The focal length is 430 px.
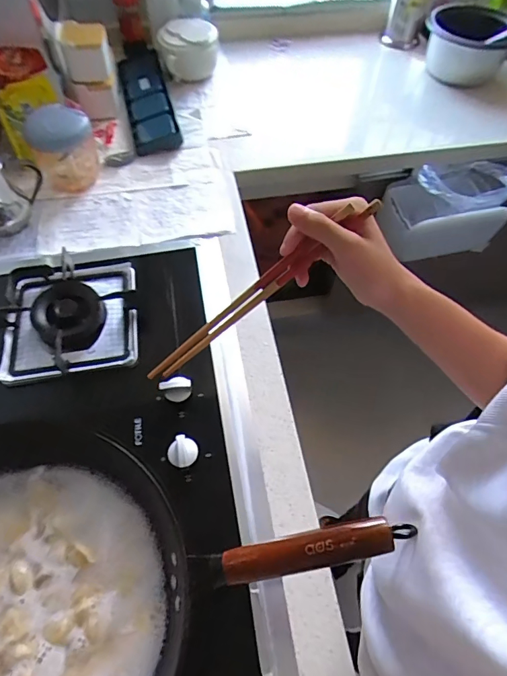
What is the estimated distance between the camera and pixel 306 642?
0.496 metres

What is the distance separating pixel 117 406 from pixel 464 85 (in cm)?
119.4

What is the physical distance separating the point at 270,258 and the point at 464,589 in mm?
1172

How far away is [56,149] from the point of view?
2.678ft

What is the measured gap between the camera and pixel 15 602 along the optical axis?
424 millimetres

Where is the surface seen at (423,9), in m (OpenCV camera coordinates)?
(0.430, -0.829, 1.081)

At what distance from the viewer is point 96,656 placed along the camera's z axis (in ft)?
1.313

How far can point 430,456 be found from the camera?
0.452 meters

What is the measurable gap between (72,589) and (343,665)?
0.311 m

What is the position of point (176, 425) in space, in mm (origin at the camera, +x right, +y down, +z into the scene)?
(-113, 127, 627)

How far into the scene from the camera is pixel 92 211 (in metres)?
0.858

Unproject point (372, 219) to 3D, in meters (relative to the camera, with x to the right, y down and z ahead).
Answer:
(0.097, -0.097, 0.350)

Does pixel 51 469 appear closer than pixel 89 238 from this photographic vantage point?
Yes

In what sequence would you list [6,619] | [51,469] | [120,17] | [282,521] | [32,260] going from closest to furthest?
[6,619] → [51,469] → [282,521] → [32,260] → [120,17]

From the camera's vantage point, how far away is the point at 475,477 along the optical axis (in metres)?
0.334

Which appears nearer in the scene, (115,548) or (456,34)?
(115,548)

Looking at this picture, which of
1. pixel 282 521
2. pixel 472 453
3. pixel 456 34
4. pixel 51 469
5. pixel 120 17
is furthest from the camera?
pixel 120 17

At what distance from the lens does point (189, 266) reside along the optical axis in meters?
0.806

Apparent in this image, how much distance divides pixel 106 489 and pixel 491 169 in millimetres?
1114

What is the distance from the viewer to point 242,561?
15.00 inches

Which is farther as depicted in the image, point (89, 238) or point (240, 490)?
point (89, 238)

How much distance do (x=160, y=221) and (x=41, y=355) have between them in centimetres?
34.3

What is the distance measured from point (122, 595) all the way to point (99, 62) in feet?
3.223
